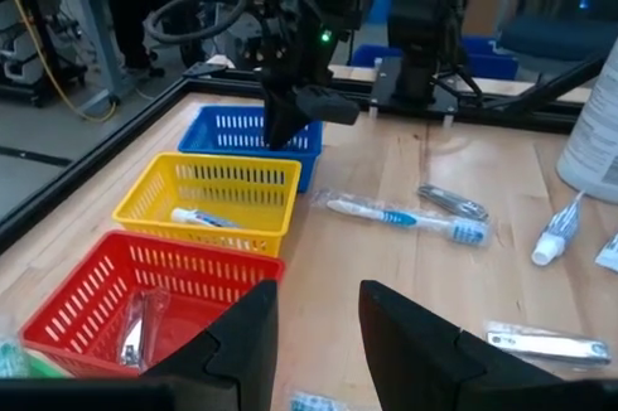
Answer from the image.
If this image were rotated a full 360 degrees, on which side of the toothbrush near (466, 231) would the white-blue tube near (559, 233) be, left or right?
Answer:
Right
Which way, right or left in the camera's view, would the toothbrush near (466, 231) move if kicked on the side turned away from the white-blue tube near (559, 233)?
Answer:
Right
